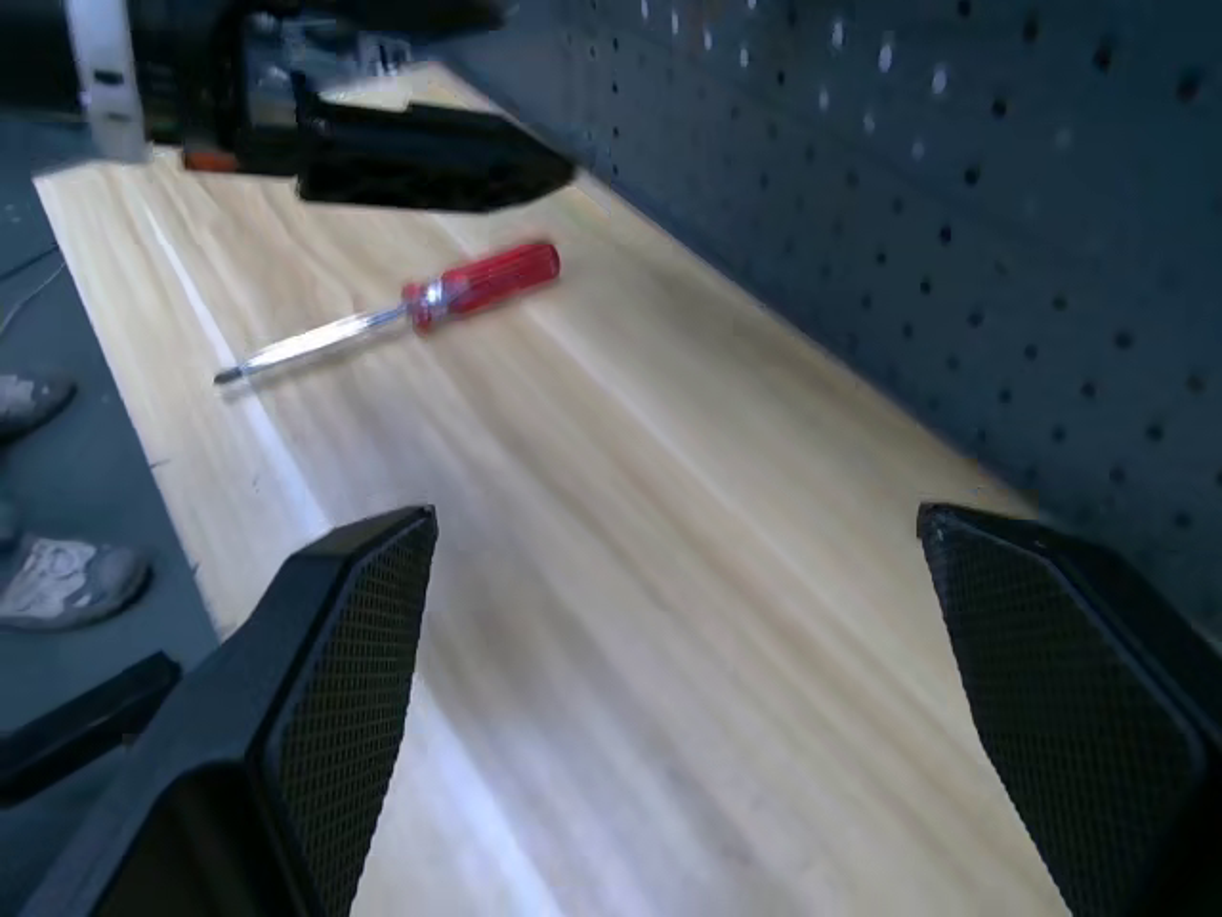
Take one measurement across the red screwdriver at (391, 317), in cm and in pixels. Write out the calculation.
True size ≈ 17.8 cm
Endpoints: (217, 385), (556, 254)
Apparent size = √((556 - 217)² + (385 - 254)²) = 363 px
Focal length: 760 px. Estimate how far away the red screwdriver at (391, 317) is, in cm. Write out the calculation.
Distance = focal length · true size / apparent size = 760 · 17.8 / 363 = 37.3 cm
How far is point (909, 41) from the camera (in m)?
0.26
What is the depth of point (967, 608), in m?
0.09
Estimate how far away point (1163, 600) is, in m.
0.07
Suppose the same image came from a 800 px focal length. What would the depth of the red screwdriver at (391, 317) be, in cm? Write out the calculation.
Distance = focal length · true size / apparent size = 800 · 17.8 / 363 = 39.2 cm
